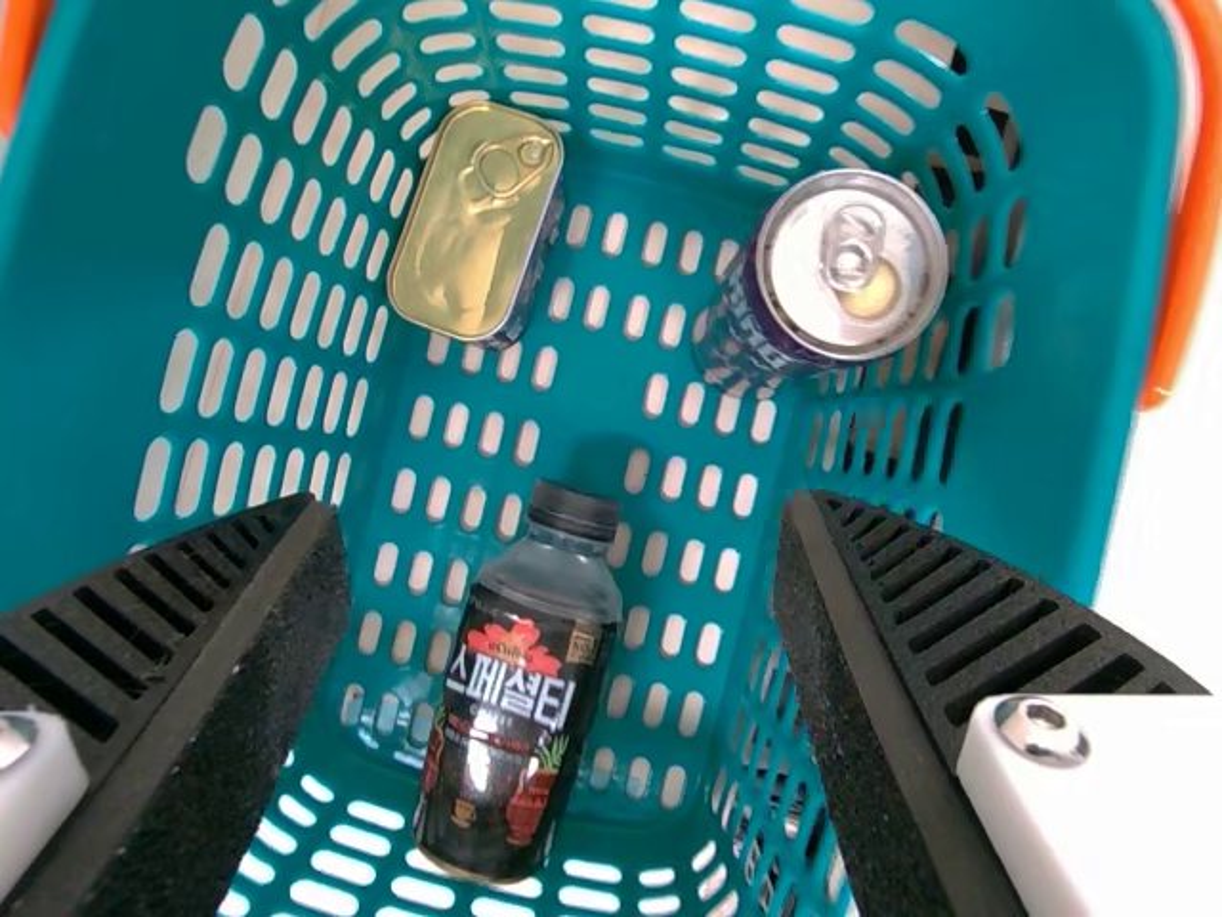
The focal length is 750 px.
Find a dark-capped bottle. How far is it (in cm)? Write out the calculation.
Position in the image: (512, 719)
Edges: (467, 877), (577, 493)
Apparent size = √((577 − 467)² + (877 − 493)²) = 399 px
Actual size ≈ 16.2 cm
Depth = focal length × actual size ÷ apparent size = 750 × 16.2 ÷ 399 = 30.5 cm
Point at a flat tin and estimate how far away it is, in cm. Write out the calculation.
Position in the image: (474, 222)
Edges: (444, 334), (516, 109)
Apparent size = √((516 − 444)² + (334 − 109)²) = 236 px
Actual size ≈ 10.3 cm
Depth = focal length × actual size ÷ apparent size = 750 × 10.3 ÷ 236 = 32.7 cm
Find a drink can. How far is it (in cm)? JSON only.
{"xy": [848, 266], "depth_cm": 21.4}
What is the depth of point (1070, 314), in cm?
17.9
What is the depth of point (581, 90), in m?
0.311
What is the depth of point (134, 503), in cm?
22.0
